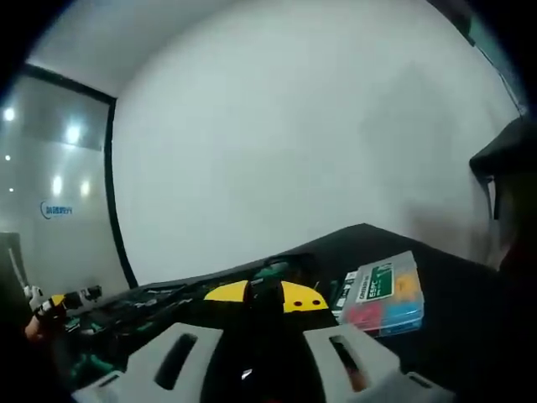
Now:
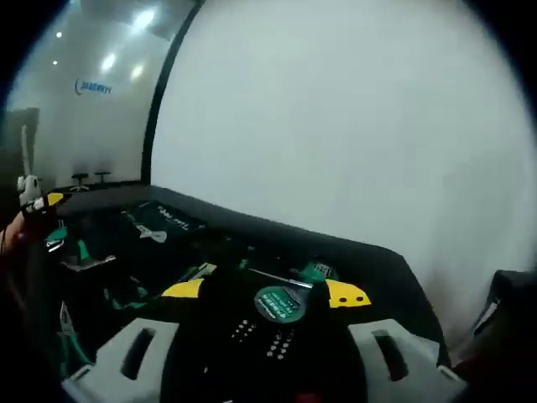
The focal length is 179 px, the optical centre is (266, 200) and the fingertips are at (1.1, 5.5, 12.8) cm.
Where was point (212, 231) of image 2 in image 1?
[190, 286]
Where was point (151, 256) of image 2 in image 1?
[147, 312]
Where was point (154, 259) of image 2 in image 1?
[150, 313]
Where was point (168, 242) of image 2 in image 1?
[158, 303]
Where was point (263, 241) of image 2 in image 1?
[231, 275]
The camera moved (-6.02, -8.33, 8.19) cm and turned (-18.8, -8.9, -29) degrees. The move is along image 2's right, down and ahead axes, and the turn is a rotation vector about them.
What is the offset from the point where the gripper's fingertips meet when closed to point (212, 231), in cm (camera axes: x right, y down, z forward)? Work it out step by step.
In image 1: (190, 286)
Lens distortion: too large to triangulate
Depth by eye: about 35.7 cm
Right of the camera: about -11.2 cm
Down from the camera: about 6.4 cm
Offset = (right, down, depth) - fingertips = (-11.2, 6.4, 35.7) - (1.1, 5.5, 12.8) = (-12.3, 0.9, 22.9) cm
Between the fingers? no
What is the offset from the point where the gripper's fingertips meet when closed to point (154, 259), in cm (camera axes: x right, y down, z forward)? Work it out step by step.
In image 1: (150, 313)
Lens distortion: too large to triangulate
Depth by eye: about 21.6 cm
Right of the camera: about -16.5 cm
Down from the camera: about 8.6 cm
Offset = (right, down, depth) - fingertips = (-16.5, 8.6, 21.6) - (1.1, 5.5, 12.8) = (-17.6, 3.1, 8.8) cm
Between the fingers? no
